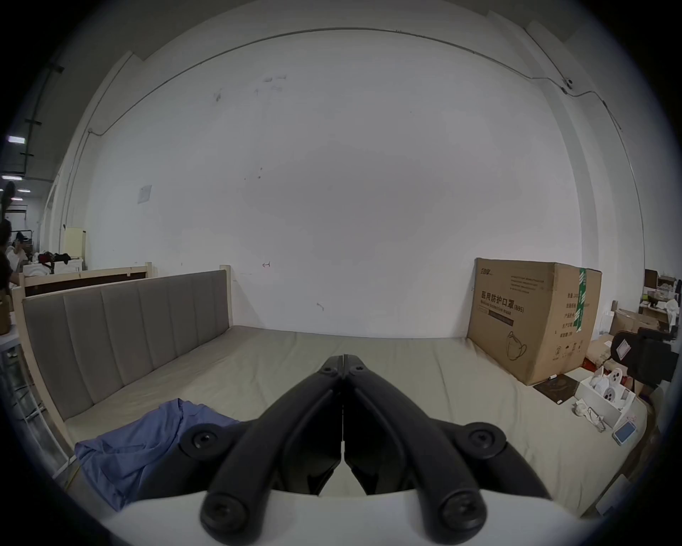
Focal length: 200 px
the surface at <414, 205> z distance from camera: 1061 millimeters
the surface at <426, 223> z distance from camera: 1066 millimeters
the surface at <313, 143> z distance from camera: 1062 millimeters
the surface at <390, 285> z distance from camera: 1106 millimeters
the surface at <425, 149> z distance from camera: 1023 millimeters
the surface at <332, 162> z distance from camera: 1067 millimeters
